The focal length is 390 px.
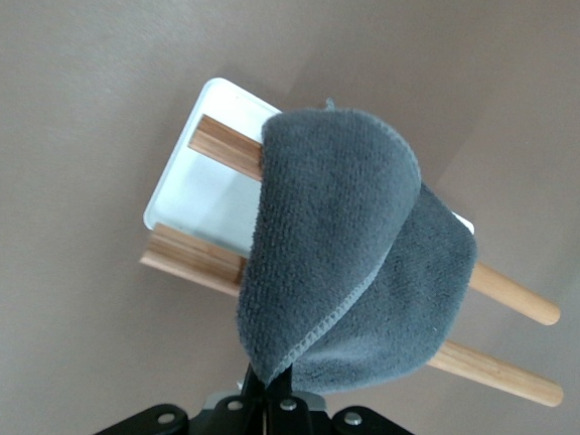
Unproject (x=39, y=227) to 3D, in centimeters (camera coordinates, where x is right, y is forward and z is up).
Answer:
(-15.6, 24.3, -0.6)

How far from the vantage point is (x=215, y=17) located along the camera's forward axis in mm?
235

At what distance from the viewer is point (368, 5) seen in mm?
256

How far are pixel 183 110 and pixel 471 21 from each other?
8.33 inches

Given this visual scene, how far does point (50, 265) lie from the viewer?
252 mm

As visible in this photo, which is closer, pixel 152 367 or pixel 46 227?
pixel 46 227

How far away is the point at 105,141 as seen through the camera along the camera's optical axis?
23.9 centimetres

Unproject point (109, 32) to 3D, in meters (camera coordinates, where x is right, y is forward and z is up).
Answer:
(-0.102, 0.223, 0.105)

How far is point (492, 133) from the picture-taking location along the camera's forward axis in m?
0.310

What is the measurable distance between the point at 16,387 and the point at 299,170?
0.266 meters

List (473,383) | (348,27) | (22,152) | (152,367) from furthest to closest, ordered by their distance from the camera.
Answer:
(473,383), (152,367), (348,27), (22,152)

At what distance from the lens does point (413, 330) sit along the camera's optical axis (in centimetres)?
16.2

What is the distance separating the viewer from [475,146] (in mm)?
309

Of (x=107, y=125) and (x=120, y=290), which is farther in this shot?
(x=120, y=290)

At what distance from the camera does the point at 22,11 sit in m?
0.211

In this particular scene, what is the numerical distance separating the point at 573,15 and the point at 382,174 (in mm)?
268

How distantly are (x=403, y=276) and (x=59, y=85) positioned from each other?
0.214 meters

